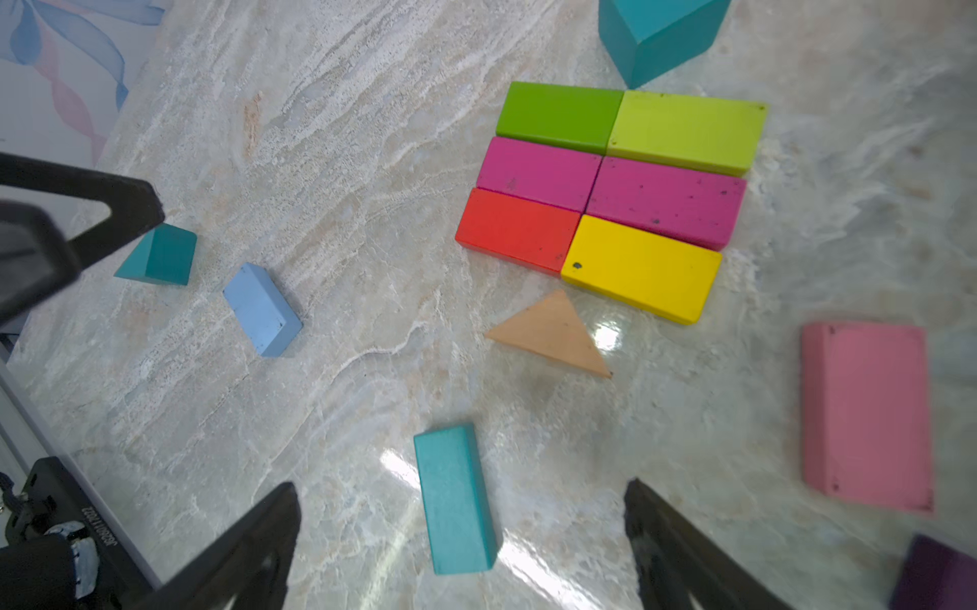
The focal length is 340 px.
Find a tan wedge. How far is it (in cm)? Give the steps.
Position in the image: (552, 338)
Opposite edges: (547, 358), (567, 297)
Apparent span = sqrt((567 - 547)^2 + (358 - 297)^2) = 64 px
Physical span ≈ 2.7 cm
Depth = focal length * physical span / apparent span = 340 * 2.7 / 64 = 14.3 cm
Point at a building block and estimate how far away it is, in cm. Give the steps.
Position in the image: (603, 196)
Opposite edges: (655, 233), (674, 166)
Apparent span = sqrt((674 - 655)^2 + (233 - 166)^2) = 70 px
Physical span ≈ 3.1 cm
Depth = focal length * physical span / apparent span = 340 * 3.1 / 70 = 15.1 cm
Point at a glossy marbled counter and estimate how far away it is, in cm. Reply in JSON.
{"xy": [343, 132], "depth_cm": 24.8}
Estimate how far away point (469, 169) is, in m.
0.21
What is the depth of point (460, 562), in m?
0.16
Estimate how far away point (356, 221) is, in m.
0.23
